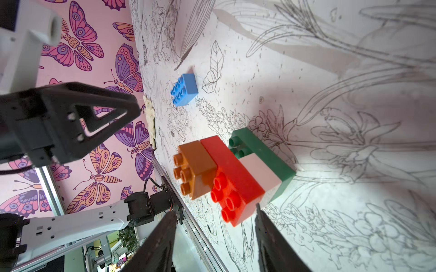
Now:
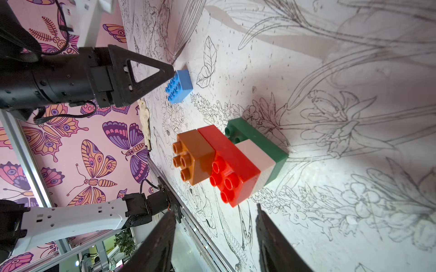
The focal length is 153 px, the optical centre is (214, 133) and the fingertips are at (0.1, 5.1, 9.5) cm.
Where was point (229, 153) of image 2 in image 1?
[231, 169]
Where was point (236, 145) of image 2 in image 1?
[240, 160]
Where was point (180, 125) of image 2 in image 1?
[184, 128]
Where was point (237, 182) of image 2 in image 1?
[239, 203]
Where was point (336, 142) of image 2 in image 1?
[351, 166]
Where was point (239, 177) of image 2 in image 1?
[241, 197]
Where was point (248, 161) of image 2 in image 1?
[252, 179]
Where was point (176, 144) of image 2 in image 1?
[176, 156]
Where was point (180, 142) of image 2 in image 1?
[181, 154]
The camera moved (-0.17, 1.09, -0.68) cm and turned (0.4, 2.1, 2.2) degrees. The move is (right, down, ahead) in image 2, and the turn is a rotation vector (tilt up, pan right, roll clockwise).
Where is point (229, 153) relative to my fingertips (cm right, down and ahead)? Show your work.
Match in image 1: (231, 169)
Lens distortion: small
Corrected for the turn = (231, 169) rotated by (-0.4, -2.1, -2.2) degrees = (227, 169)
Shift in y = 169 − 153 = 16 px
Pixels from centre = 169 − 133 = 36 px
Depth = (focal length × move down − pixels from centre × move ahead) / shift = (153 × 1.09 − 36 × (-0.68)) / 16 = (166.77 − (-24.48)) / 16 = 191.25 / 16 = 12.0 cm
Right of the camera = (x − centre x) × depth / focal length = (229 − 214) × 12.0 / 153 = 1.2 cm
Down from the camera = (y − centre y) × depth / focal length = (153 − 133) × 12.0 / 153 = 1.6 cm
From the fingertips = (right, down, depth) − fingertips = (1.2, 1.6, 12.0) − (0.1, 5.1, 9.5) = (1.1, -3.5, 2.5) cm
Would the fingertips close on that exact spot? no
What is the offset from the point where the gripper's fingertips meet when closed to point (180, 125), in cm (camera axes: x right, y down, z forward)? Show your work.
Match in image 1: (184, 128)
Lens distortion: small
Corrected for the turn = (184, 128) rotated by (-0.4, -2.1, -2.2) degrees = (178, 130)
Shift in y = 130 − 125 = 5 px, too small to triangulate
Depth by eye ≈ 33.0 cm
Right of the camera ≈ -7.4 cm
Down from the camera ≈ -1.5 cm
From the fingertips = (right, down, depth) − fingertips = (-7.4, -1.5, 33.0) − (0.1, 5.1, 9.5) = (-7.5, -6.6, 23.5) cm
Would the fingertips close on that exact spot? no
